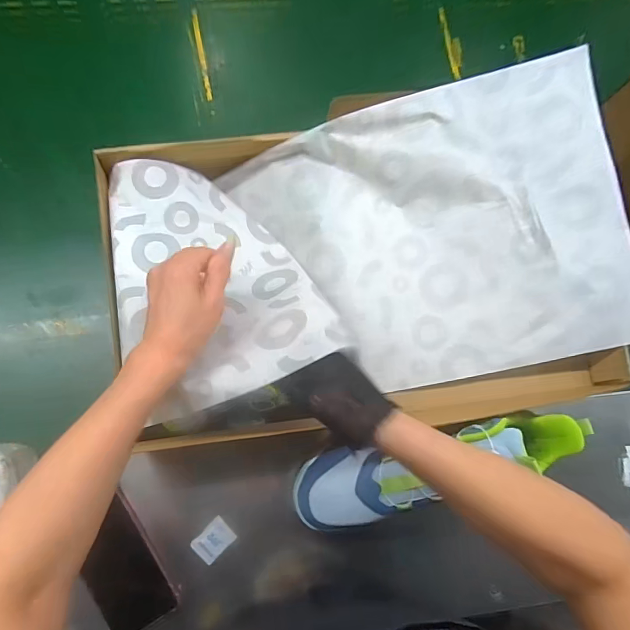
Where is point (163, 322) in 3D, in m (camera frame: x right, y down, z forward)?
(-0.122, 0.008, 0.339)

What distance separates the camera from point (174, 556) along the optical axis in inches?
20.29

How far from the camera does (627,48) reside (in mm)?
828

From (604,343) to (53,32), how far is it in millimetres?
784

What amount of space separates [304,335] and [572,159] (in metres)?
0.343

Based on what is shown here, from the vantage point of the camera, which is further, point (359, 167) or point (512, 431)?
point (359, 167)

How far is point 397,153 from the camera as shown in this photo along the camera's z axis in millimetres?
482

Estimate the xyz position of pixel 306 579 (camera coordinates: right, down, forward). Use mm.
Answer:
(-10, 315, 485)

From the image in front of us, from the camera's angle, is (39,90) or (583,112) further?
(39,90)

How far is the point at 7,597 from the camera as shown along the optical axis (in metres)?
0.208

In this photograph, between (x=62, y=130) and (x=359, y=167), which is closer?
(x=359, y=167)

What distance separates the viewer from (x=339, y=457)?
457 mm

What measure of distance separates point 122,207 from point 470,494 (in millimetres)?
422

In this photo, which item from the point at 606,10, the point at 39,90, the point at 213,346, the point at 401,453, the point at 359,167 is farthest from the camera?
the point at 606,10

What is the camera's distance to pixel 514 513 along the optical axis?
1.019 feet

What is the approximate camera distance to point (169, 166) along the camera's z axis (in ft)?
1.568

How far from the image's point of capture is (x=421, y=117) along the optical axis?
18.97 inches

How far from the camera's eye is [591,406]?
2.346ft

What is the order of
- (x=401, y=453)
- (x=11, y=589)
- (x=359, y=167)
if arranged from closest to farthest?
(x=11, y=589)
(x=401, y=453)
(x=359, y=167)

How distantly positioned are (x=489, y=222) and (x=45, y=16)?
65.0 centimetres

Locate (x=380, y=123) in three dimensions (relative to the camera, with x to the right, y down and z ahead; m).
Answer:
(0.061, -0.187, 0.480)

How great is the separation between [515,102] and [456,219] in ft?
0.405

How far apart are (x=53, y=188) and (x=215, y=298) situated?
1.169 ft
